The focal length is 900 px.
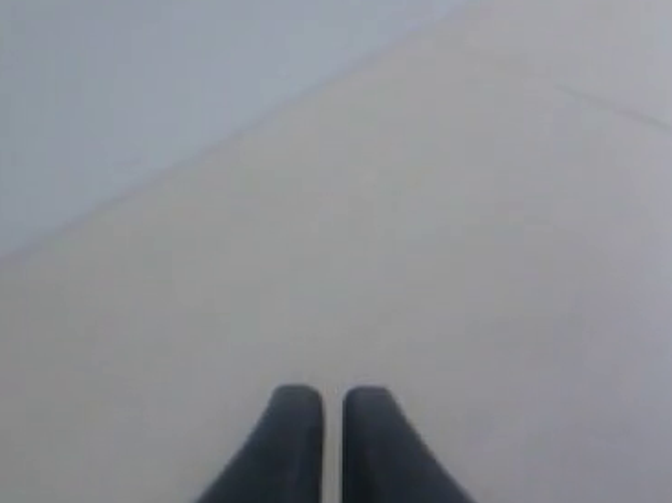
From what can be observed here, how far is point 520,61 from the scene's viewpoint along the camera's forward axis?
0.848m

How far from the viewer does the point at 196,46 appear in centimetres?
67.6

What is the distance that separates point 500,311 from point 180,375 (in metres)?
0.210

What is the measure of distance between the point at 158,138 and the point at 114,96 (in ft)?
0.192

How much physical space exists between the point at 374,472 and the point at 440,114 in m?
0.709

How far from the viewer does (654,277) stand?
615mm

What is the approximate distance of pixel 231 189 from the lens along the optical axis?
0.701 m

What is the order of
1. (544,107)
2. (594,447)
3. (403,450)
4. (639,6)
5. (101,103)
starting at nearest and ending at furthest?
(403,450) → (594,447) → (101,103) → (544,107) → (639,6)

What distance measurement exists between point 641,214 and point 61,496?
17.45 inches

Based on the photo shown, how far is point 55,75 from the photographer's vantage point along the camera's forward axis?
596mm

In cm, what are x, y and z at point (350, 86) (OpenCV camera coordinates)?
(1.3, -15.0, 82.0)

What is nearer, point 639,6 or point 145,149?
point 145,149

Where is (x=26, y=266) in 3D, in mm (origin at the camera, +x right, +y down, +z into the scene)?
(-217, 10, 636)

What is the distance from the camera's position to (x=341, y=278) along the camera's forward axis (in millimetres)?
619

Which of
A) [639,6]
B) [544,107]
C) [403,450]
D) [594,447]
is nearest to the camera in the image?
[403,450]

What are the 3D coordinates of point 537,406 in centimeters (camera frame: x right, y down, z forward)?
(11.9, 9.2, 53.2)

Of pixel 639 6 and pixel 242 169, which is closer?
pixel 242 169

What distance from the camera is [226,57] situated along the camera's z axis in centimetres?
70.3

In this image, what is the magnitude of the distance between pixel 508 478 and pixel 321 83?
429mm

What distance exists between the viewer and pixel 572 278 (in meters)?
0.615

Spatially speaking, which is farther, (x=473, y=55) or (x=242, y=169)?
(x=473, y=55)

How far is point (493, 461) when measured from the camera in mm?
503

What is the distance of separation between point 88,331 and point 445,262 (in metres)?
0.245
